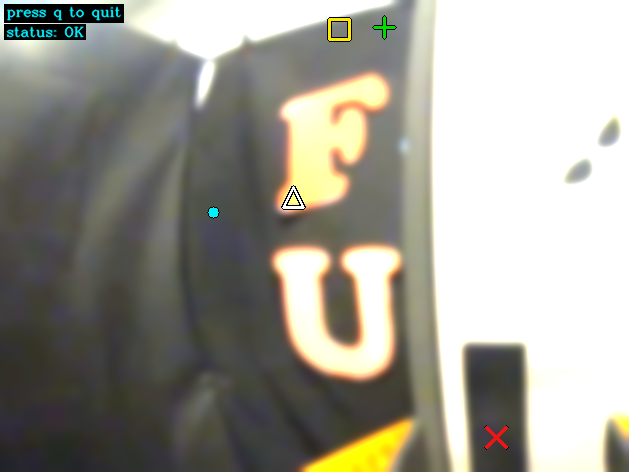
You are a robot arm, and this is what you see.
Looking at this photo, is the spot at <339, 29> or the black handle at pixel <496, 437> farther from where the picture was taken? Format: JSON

{"result": "spot at <339, 29>"}

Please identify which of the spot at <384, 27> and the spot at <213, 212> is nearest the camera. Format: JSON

{"result": "spot at <384, 27>"}

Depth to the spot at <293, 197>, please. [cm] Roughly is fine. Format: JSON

{"result_cm": 95}

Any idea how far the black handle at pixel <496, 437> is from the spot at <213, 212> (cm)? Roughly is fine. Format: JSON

{"result_cm": 103}

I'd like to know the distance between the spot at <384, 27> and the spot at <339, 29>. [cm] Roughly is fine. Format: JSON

{"result_cm": 14}

